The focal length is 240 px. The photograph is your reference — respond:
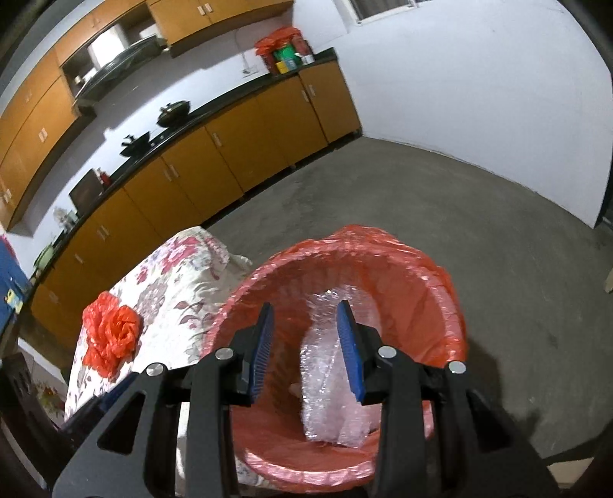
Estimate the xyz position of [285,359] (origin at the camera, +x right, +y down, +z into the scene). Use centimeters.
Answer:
(-3.1, 16.7, 33.0)

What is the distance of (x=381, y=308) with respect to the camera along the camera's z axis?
1.080 feet

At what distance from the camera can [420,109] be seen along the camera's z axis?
1.19 metres

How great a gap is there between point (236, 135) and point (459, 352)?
1.77 m

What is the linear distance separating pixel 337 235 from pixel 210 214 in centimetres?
163.6

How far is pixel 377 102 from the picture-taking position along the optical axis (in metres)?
1.49

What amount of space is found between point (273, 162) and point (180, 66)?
1.36 meters

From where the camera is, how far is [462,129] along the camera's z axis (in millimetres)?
999

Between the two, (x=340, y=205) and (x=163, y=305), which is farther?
(x=340, y=205)

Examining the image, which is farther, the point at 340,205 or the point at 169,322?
the point at 340,205

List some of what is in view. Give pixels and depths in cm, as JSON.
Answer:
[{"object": "crumpled red plastic bag", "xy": [110, 333], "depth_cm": 28.5}, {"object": "floral cloth", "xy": [176, 276], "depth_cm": 41.5}]

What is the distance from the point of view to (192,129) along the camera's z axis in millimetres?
1376

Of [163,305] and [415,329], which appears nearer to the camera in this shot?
[415,329]

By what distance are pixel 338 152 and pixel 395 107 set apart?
63.8 centimetres

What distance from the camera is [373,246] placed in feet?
0.91

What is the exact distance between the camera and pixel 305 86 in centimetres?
151.6

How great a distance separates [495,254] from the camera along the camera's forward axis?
68.4cm

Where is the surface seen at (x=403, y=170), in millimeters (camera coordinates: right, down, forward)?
(600, -485, 1313)
